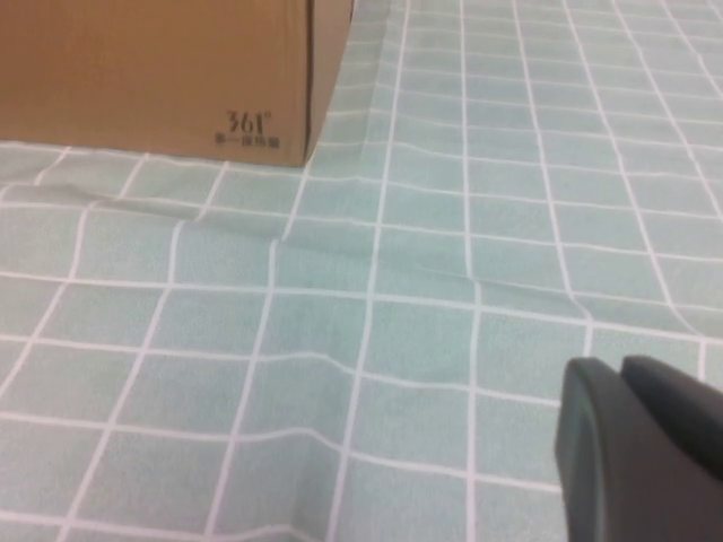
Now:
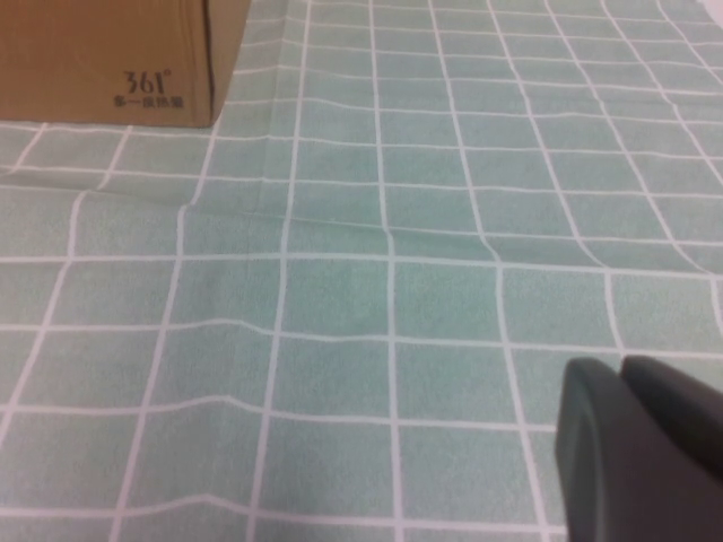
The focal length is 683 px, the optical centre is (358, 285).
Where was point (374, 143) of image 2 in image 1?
[462, 192]
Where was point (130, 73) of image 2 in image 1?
[233, 113]
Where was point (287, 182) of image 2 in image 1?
[374, 225]
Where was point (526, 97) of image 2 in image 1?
[619, 154]
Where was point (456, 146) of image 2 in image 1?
[545, 199]
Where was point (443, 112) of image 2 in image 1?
[532, 164]
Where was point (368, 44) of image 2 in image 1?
[459, 92]
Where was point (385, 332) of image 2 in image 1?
[466, 382]
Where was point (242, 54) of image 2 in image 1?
[335, 96]
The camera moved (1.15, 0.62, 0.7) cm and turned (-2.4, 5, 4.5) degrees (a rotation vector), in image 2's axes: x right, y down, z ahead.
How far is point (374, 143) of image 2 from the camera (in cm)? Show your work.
Match in image 1: (462, 192)
Lens distortion: small
Corrected for the turn = (462, 192) rotated by (2.4, -5, -4.5) degrees = (394, 158)
Shift in x = 394 - 374 = 20 px
Pixels from centre = 394 - 358 = 36 px
Depth = (focal length × move right - pixels from centre × move ahead) / shift = (683 × 1.15 - 36 × 0.7) / 20 = (785.45 - 25.2) / 20 = 760.25 / 20 = 38.0 cm
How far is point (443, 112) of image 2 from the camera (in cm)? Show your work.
Match in image 1: (532, 164)
Lens distortion: small
Corrected for the turn = (532, 164) rotated by (2.4, -5, -4.5) degrees = (460, 126)
Shift in x = 460 - 443 = 17 px
Pixels from centre = 460 - 358 = 102 px
Depth = (focal length × move right - pixels from centre × move ahead) / shift = (683 × 1.15 - 102 × 0.7) / 17 = (785.45 - 71.4) / 17 = 714.05 / 17 = 42.0 cm
